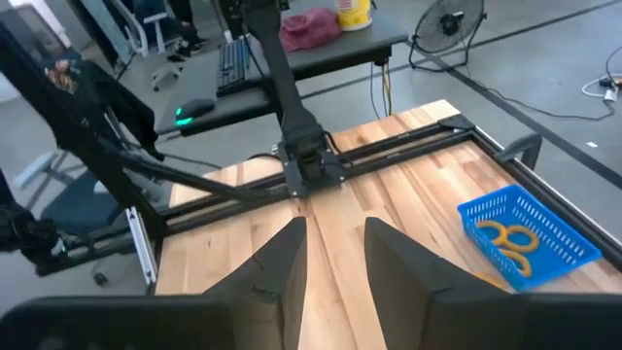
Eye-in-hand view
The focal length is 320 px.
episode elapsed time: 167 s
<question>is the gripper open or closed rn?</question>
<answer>It's open, with a clear gap between the two fingers.</answer>
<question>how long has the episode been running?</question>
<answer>It's been running for 167 s.</answer>
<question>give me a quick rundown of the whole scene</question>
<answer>Two dark gripper fingers point out over a light wood worktop with a black frame along its edges and a black arm mounted at the far side. A blue basket holding yellow-orange rings sits on the right. Behind the worktop there's a desk with a keyboard and mouse, a floor fan and some office chairs.</answer>
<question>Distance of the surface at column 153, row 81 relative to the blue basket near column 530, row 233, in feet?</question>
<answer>13.5 feet.</answer>
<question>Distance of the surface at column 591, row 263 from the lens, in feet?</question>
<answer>1.5 feet.</answer>
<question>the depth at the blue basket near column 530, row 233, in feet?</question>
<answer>1.7 feet.</answer>
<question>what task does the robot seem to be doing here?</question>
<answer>It looks like a pick-and-place job, putting yellow-orange rings into a blue basket.</answer>
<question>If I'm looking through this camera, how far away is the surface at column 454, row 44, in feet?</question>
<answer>8.6 feet.</answer>
